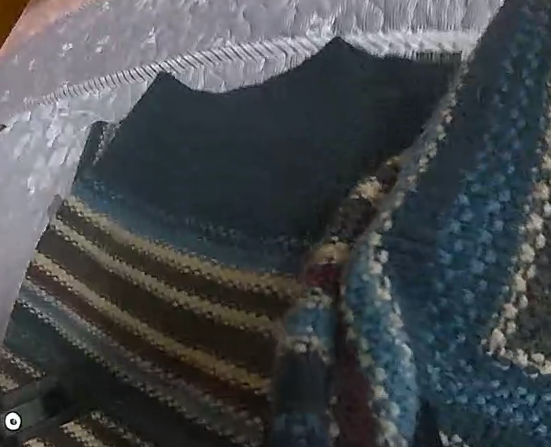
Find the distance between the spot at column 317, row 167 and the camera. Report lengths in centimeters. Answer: 23.9 cm
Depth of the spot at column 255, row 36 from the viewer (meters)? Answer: 0.331 m
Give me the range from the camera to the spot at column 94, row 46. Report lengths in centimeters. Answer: 46.8 cm
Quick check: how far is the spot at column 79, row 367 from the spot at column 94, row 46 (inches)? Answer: 13.7 in
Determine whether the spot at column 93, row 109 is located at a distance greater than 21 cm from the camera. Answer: Yes
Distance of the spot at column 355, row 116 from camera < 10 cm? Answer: No
